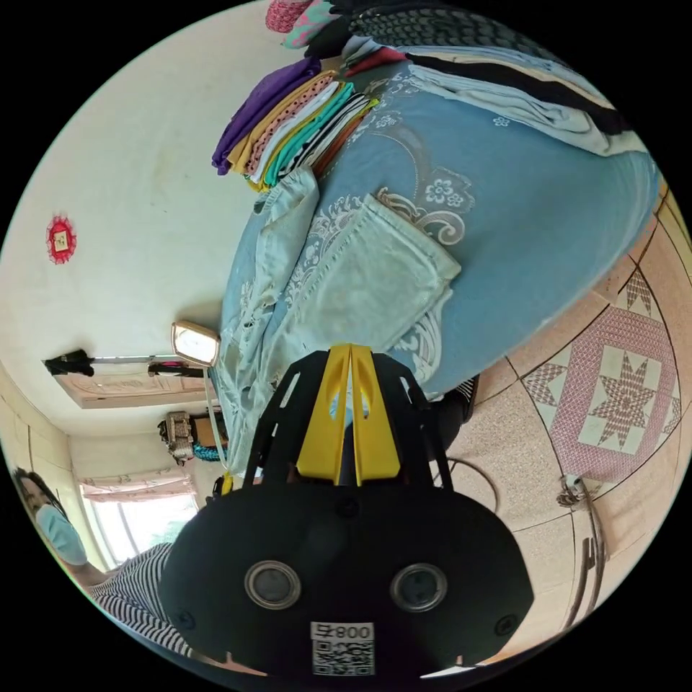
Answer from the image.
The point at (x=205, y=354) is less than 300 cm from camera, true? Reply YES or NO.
YES.
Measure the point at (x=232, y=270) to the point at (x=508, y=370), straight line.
Close to 126.4 cm.
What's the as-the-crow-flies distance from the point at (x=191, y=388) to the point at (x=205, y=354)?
approx 102.6 cm
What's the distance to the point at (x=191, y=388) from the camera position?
About 181.7 cm.
